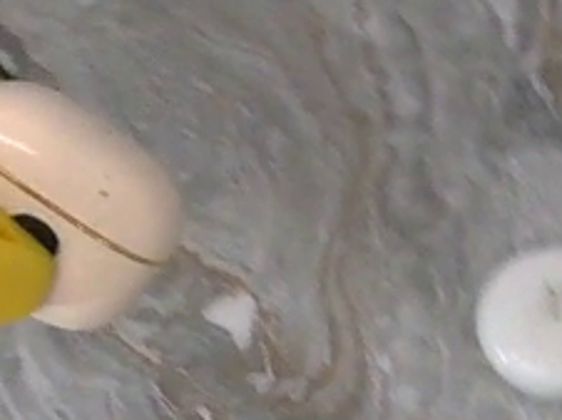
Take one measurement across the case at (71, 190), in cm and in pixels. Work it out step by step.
True size ≈ 5.2 cm
Edge pixels: (14, 83), (131, 302)
Size in the image = √((131 - 14)² + (302 - 83)²) = 248 px
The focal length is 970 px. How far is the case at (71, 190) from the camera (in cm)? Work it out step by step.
Depth = focal length × true size / size in the image = 970 × 5.2 / 248 = 20.3 cm
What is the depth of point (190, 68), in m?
0.412
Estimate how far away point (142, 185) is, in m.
0.199
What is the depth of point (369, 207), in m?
0.360
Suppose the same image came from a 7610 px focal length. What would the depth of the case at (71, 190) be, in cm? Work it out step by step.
Depth = focal length × true size / size in the image = 7610 × 5.2 / 248 = 159.6 cm
